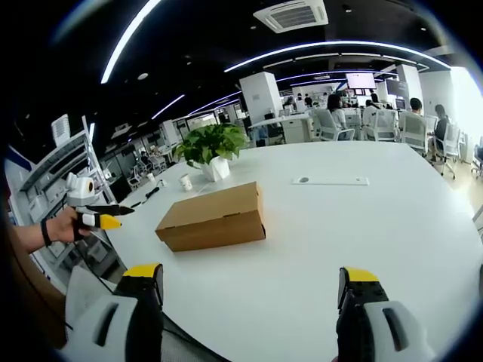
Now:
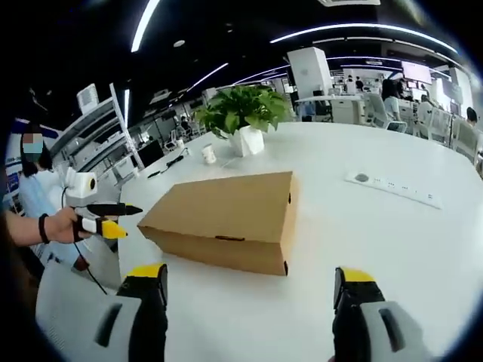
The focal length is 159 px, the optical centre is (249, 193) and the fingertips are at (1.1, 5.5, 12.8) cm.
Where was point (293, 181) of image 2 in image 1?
[257, 186]
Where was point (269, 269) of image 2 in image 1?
[251, 234]
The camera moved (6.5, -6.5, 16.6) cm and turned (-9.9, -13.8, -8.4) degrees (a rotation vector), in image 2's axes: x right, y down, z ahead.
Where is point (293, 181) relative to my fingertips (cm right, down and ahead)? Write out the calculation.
Match in image 1: (257, 186)
Lens distortion: small
With the camera's turn undone = (257, 186) rotated by (9.9, 13.8, 8.4) degrees = (300, 161)
Shift in y = 161 − 181 = -20 px
Pixels from centre = 161 − 193 = -32 px
Depth = (focal length × move down − pixels from centre × move ahead) / shift = (159 × (-6.5) − (-32) × 16.6) / (-20) = (-1033.5 − (-531.2)) / (-20) = -502.3 / (-20) = 25.1 cm
Right of the camera ≈ 7.1 cm
Down from the camera ≈ -2.0 cm
Offset = (right, down, depth) − fingertips = (7.1, -2.0, 25.1) − (1.1, 5.5, 12.8) = (6.0, -7.5, 12.3) cm
Between the fingers? no
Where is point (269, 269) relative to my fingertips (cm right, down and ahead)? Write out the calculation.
Match in image 1: (251, 234)
Lens distortion: too large to triangulate
Depth ≈ 20.6 cm
Right of the camera ≈ 2.7 cm
Down from the camera ≈ 10.8 cm
Offset = (right, down, depth) − fingertips = (2.7, 10.8, 20.6) − (1.1, 5.5, 12.8) = (1.6, 5.3, 7.8) cm
Between the fingers? no
